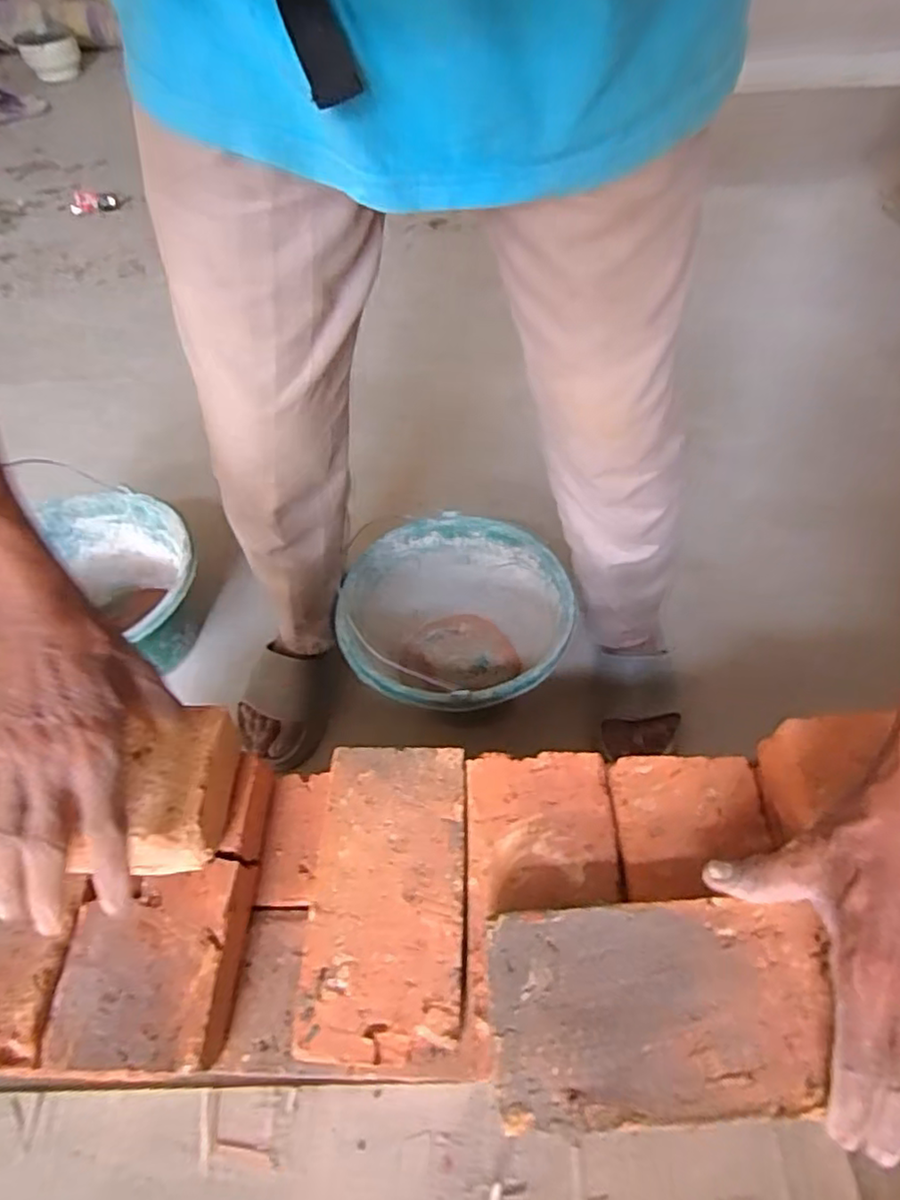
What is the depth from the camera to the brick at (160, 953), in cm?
41.9
